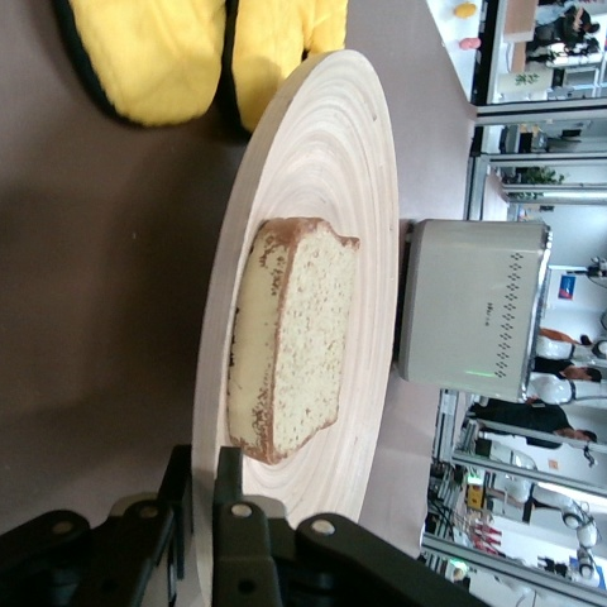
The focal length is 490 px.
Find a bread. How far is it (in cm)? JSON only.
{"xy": [297, 342], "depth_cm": 18.4}
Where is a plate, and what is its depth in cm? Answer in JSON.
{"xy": [359, 151], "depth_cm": 28.3}
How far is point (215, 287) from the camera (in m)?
0.15
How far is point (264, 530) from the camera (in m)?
0.11
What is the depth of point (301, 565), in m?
0.11
